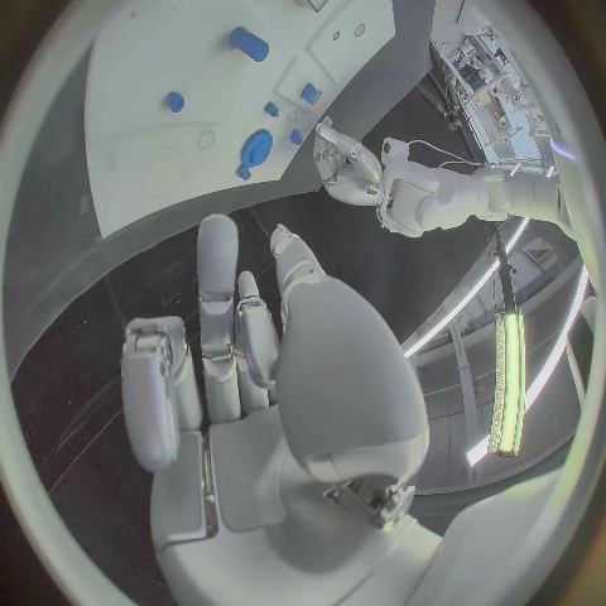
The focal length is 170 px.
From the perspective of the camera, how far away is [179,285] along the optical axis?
661 millimetres

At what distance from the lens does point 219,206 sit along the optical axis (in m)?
0.31

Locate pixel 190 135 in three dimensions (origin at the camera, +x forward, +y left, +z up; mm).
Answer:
(138, 126, 157)

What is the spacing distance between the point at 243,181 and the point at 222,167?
0.08m

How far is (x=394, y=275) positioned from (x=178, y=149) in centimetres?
115.7

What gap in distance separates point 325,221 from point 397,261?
50.6 centimetres

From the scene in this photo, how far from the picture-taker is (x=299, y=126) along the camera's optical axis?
0.27 metres

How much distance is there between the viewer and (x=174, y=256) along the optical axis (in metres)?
0.67

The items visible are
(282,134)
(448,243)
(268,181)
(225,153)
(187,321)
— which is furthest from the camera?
(448,243)

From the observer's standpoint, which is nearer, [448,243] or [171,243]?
[171,243]

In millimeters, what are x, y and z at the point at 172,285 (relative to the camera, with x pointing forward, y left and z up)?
(638, 561, 61)

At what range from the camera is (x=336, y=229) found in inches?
37.25

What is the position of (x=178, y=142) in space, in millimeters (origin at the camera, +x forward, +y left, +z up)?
(132, 137, 148)

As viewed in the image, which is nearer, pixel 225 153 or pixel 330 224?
pixel 225 153

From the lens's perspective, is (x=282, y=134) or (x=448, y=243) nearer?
(x=282, y=134)

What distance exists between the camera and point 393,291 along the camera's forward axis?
104.0 centimetres

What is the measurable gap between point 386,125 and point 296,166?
486mm

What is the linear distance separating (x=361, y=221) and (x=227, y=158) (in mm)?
862

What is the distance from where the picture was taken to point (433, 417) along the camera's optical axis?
203.2 cm

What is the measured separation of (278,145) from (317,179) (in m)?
0.39

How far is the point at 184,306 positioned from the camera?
66.0 cm

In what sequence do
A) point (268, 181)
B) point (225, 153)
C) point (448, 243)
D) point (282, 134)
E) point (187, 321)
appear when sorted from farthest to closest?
point (448, 243), point (187, 321), point (268, 181), point (282, 134), point (225, 153)

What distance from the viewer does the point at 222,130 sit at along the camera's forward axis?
0.17 metres
